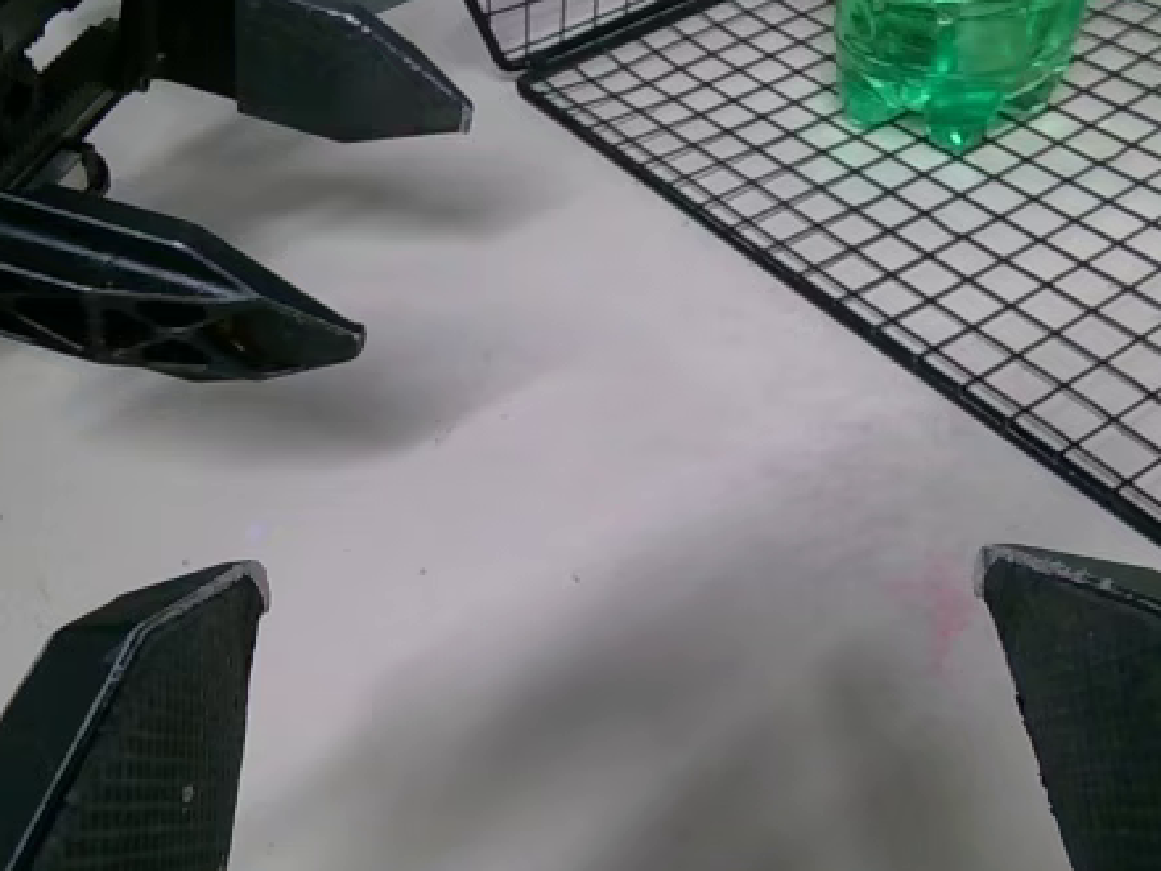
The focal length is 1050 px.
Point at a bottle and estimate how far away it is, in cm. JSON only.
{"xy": [959, 3], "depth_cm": 25.0}
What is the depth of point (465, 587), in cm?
19.8
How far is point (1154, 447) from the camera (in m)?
0.20
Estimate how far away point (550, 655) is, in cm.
18.6
